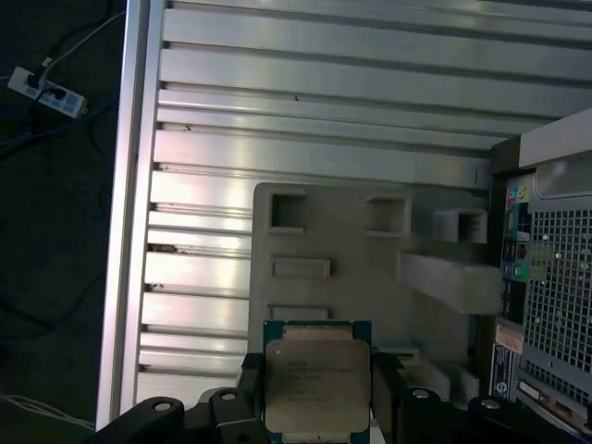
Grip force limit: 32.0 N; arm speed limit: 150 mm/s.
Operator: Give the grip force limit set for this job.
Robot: The grip force limit is 32.0 N.
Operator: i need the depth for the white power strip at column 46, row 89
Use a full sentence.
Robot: In this image, the depth of the white power strip at column 46, row 89 is roughly 43.9 inches.
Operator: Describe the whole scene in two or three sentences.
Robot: A black gripper at the bottom of the view holds a square processor chip with a metal lid and a green edge. Beneath it, a grey tray with raised moulded shapes rests on a silver slatted metal surface. A computer with a perforated back panel stands on the right, and a white power strip and cables lie on the dark floor to the left.
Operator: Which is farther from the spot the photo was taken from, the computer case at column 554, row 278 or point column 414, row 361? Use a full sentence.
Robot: In terms of distance to the camera, between the computer case at column 554, row 278 and point column 414, row 361 the larger belongs to point column 414, row 361.
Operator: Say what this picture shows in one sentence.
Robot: A gripper holds a computer processor above a grey moulded tray on a ribbed metal surface.
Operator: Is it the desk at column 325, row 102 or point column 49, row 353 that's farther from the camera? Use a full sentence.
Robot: Looking at the desk at column 325, row 102 and point column 49, row 353, the one further back is point column 49, row 353.
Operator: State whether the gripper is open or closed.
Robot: Closed on the chip.
